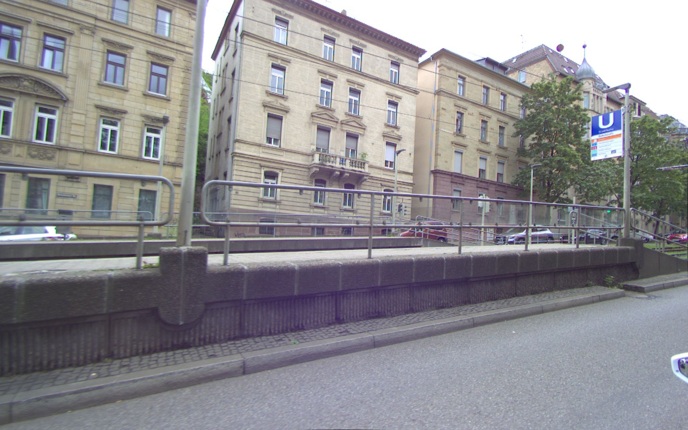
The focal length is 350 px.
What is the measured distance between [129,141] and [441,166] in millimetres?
23591

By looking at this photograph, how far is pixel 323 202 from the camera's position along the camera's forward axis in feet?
83.2

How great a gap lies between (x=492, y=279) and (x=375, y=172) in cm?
2205

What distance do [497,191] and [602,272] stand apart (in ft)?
94.9

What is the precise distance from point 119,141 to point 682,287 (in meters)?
23.5

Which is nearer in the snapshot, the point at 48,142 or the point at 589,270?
the point at 589,270

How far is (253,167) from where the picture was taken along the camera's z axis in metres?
22.8

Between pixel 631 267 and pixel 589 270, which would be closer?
pixel 589 270

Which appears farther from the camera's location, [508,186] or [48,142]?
[508,186]

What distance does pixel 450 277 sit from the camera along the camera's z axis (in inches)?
213

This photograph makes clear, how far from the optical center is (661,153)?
35.5 metres

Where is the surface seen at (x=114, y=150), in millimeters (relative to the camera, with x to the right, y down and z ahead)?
(-12595, -3495, 19101)

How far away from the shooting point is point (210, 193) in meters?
28.2

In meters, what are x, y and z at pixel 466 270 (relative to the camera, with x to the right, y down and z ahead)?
(1.90, 0.80, 5.57)

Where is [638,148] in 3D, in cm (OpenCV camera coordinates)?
(2985, -673, 3605)

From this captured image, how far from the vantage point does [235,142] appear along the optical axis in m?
22.2

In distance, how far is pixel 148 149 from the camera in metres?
24.0

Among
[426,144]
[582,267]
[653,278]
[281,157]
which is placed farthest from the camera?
[426,144]

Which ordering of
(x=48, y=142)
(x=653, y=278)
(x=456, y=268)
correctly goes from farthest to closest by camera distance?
(x=48, y=142) → (x=653, y=278) → (x=456, y=268)

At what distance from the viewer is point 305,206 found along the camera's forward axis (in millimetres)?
24625

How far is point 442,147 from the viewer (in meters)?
31.4

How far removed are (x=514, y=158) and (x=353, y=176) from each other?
20.0 m

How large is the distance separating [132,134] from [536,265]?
814 inches
